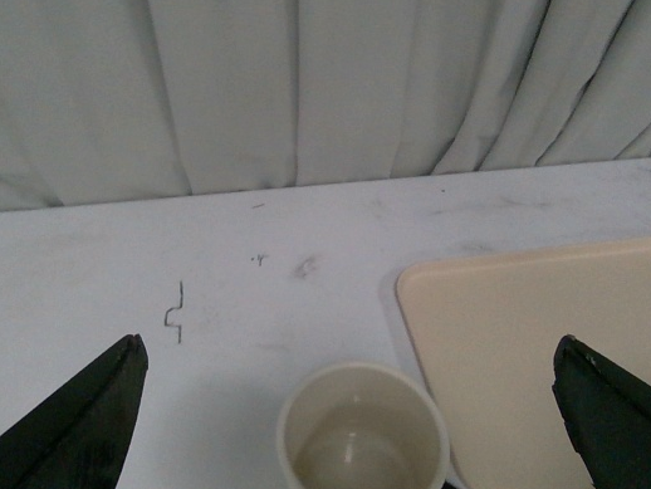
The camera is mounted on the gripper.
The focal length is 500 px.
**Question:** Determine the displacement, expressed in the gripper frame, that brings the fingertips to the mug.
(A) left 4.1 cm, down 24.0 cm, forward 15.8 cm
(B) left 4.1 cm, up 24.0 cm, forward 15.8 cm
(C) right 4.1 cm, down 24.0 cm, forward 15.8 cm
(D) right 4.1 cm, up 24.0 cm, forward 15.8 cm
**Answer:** (C)

